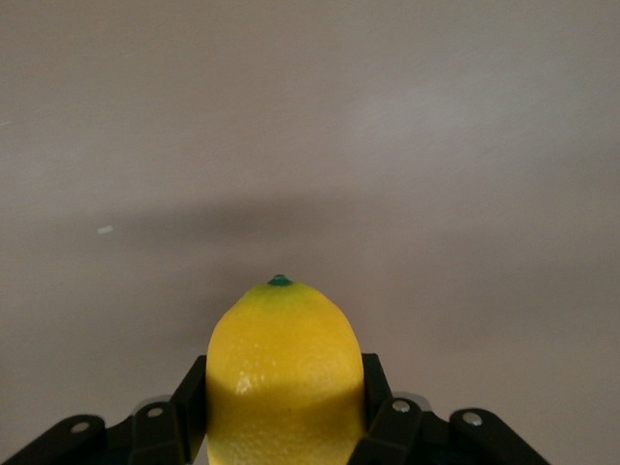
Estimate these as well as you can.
<question>I want to know how far the lemon @ (284, 378) is from the camera.</question>
<answer>Approx. 11.8cm</answer>
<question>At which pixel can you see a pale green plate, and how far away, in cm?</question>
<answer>No pale green plate in view</answer>
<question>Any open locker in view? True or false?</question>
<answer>False</answer>
